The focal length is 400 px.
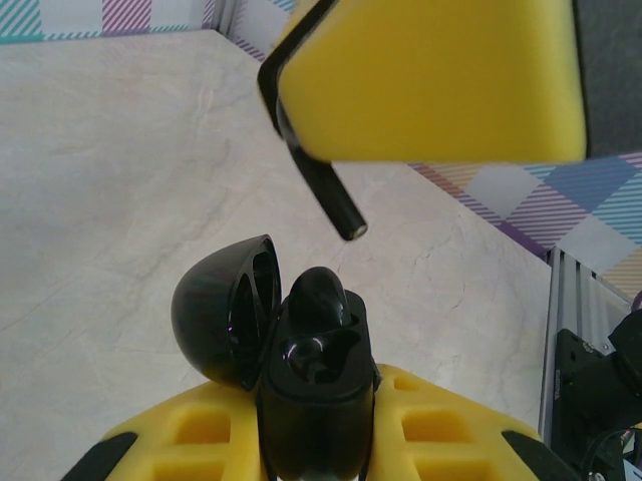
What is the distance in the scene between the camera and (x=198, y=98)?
535mm

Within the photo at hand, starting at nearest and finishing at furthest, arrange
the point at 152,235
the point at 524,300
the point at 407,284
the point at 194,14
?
the point at 152,235 < the point at 407,284 < the point at 524,300 < the point at 194,14

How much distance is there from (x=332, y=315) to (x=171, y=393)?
0.23 meters

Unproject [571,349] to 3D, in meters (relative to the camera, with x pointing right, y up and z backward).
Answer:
(0.305, -0.128, -0.465)

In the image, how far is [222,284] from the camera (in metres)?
0.07

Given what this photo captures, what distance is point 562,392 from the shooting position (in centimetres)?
41.0

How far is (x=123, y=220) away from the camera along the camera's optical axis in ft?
1.14

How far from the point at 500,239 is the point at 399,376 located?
1.923ft

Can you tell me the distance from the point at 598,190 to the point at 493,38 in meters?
0.69

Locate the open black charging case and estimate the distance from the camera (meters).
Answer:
(313, 366), 0.073 meters

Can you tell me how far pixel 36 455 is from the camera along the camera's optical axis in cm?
21.7

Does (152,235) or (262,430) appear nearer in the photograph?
(262,430)

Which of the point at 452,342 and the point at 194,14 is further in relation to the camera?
the point at 194,14

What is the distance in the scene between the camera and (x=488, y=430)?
0.06m

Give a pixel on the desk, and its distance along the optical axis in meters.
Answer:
[120, 150], 0.406 meters

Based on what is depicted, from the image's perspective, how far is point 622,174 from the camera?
57.3cm

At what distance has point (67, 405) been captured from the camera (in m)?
0.24

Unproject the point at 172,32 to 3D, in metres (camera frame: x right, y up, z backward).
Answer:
(-0.246, 0.360, -0.672)
